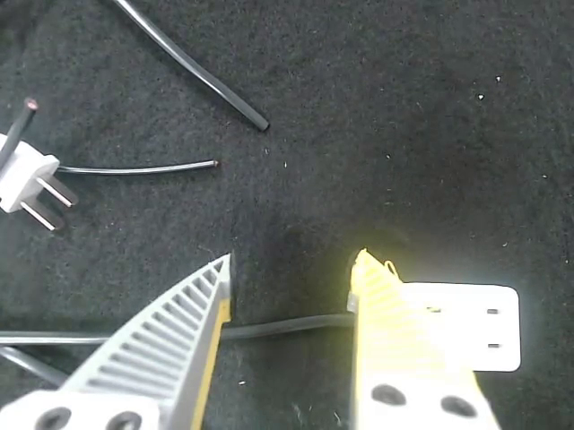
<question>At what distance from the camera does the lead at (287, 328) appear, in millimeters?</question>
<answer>around 158 mm</answer>
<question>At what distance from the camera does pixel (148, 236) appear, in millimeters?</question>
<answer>around 158 mm</answer>
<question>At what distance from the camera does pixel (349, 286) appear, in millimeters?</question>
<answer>around 162 mm</answer>
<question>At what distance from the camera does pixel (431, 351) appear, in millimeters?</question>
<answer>around 92 mm</answer>
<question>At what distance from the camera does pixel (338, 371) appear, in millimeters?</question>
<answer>around 157 mm</answer>
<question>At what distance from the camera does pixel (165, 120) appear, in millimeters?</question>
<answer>around 166 mm</answer>
